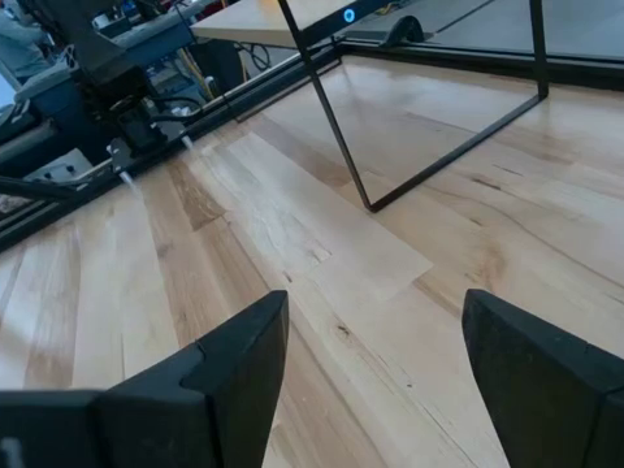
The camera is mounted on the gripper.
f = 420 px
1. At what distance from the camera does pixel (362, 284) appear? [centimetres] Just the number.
28.6
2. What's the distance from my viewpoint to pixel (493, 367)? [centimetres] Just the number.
8.6
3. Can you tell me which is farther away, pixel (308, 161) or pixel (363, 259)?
pixel (308, 161)
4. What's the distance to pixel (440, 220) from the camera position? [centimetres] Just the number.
30.2
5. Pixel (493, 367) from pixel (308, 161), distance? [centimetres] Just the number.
39.9
